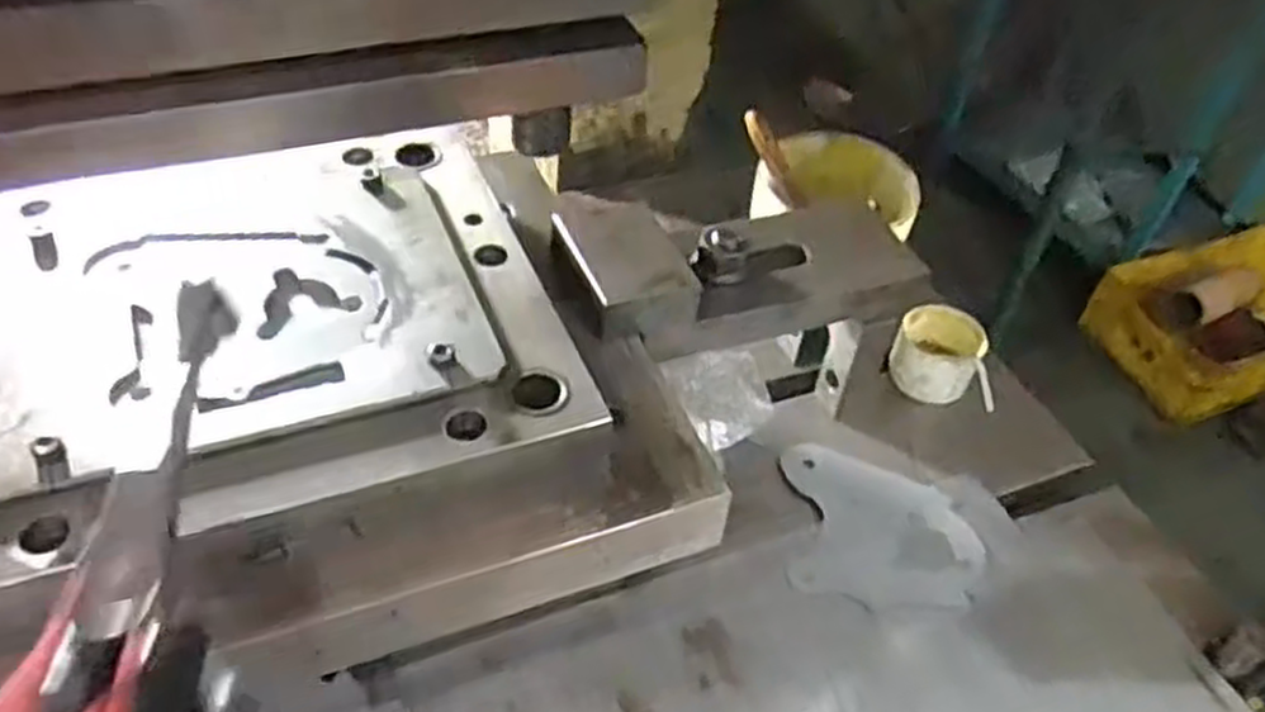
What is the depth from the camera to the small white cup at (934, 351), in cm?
79.5
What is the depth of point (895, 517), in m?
0.696
